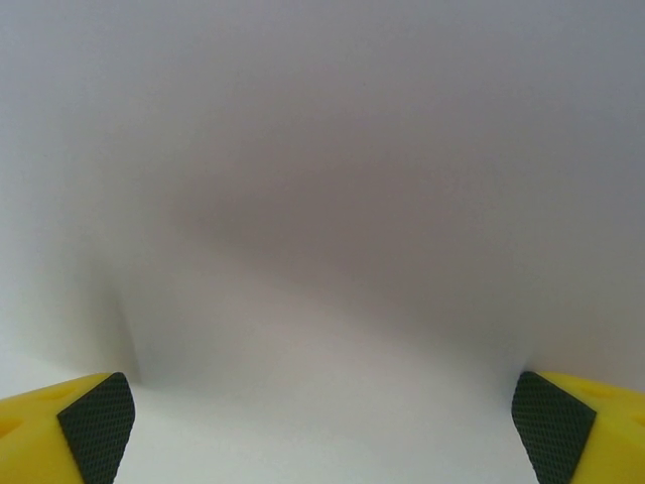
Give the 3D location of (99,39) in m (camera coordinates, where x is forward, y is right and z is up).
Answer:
(0.068, -0.038, 0.035)

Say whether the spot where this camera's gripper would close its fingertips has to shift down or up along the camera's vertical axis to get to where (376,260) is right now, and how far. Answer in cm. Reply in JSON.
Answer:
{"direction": "up", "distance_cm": 3.2}

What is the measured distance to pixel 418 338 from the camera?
87mm

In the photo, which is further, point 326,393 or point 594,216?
point 326,393

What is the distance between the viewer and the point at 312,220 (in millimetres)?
78

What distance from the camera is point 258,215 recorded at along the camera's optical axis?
79 mm

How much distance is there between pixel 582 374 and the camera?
3.46 inches

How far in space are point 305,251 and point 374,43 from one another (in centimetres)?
4.0

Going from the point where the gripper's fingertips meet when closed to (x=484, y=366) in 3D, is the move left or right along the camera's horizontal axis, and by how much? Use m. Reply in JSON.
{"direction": "right", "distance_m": 0.036}

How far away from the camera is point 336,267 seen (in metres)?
0.08

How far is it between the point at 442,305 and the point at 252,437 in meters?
0.06

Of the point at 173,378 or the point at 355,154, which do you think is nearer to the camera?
the point at 355,154

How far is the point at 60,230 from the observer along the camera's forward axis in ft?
0.27

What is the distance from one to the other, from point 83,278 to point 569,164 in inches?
4.00

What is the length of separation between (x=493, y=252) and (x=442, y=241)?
0.01 m

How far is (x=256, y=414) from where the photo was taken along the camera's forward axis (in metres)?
0.10

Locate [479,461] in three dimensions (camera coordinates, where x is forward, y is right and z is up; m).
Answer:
(0.101, 0.041, -0.056)

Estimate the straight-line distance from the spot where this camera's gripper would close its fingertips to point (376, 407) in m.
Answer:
0.01

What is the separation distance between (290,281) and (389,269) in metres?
0.02

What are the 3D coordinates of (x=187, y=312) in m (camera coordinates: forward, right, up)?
(0.089, -0.029, -0.015)

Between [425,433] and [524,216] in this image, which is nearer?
[524,216]

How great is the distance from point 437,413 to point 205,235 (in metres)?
0.07

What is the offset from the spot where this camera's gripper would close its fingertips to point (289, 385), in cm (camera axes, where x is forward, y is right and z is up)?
(0.2, -0.8, 0.1)

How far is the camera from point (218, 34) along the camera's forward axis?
0.07 m

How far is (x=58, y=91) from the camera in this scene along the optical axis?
0.236 feet
